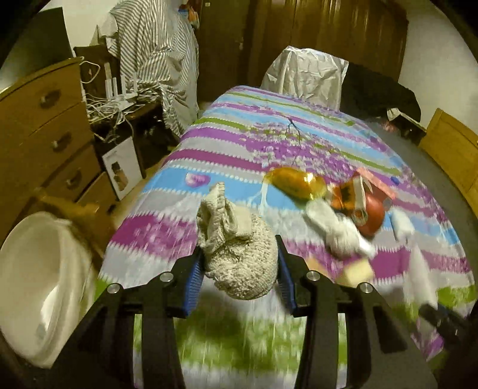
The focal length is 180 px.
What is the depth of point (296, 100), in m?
0.999
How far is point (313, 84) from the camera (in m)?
1.277
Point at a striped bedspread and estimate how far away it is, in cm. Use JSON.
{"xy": [269, 144], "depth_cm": 46.2}
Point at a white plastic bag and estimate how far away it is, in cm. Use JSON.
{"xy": [308, 75], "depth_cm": 123.1}
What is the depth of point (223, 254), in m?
0.091
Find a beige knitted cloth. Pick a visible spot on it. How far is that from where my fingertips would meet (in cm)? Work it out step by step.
Where the fingertips would meet: pixel (240, 245), depth ≈ 13.1 cm
Beige knitted cloth: pixel (236, 248), depth ≈ 9.0 cm
Ahead = object depth − fingertip depth = 9.0 − 13.1 = -4.1 cm
Right of the fingertips ≈ -0.2 cm
Down from the fingertips ≈ -0.9 cm
Straight-line distance = √(ahead² + right² + down²) = √((-4.1)² + (-0.2)² + (-0.9)²) = 4.2 cm
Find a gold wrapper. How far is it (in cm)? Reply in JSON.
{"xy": [296, 182], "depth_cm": 29.7}
